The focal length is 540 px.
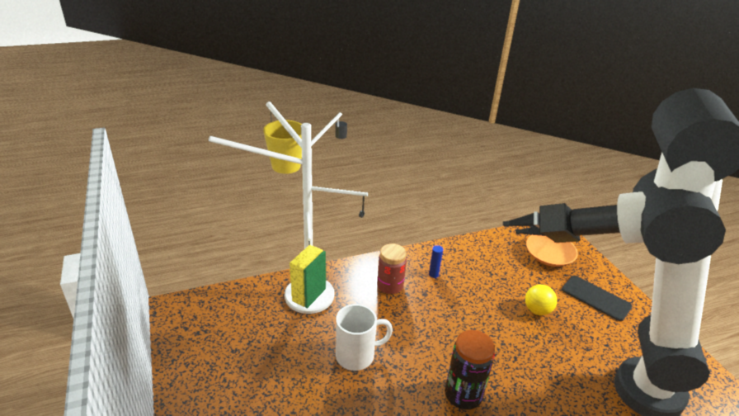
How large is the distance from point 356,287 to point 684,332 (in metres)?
0.684

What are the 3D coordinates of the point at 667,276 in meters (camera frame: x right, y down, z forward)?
(0.496, 0.113, 0.895)

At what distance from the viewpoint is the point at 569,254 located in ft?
4.658

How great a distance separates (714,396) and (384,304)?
2.305 feet

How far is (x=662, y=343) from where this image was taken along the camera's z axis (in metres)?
0.973

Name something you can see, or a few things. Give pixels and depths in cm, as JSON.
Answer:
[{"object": "cylinder", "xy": [435, 261], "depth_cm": 130.7}, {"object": "bowl", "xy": [551, 251], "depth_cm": 144.2}, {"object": "jar", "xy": [469, 369], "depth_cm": 96.4}, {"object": "ball", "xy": [540, 300], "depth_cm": 121.2}]

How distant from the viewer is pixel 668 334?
953 mm

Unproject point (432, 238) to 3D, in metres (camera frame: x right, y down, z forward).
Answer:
(0.319, 0.157, 2.721)

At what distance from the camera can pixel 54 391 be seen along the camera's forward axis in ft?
6.244

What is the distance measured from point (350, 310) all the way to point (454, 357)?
0.236 m

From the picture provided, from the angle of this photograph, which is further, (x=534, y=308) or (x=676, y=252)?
(x=534, y=308)

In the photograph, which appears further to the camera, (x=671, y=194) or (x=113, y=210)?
(x=113, y=210)

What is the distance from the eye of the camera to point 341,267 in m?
1.355

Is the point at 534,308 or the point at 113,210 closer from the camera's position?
the point at 113,210

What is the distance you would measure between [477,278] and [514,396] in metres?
0.341

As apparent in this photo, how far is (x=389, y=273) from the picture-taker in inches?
48.84

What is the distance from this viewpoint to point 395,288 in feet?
4.164

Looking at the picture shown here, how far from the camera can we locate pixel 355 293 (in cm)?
128.1
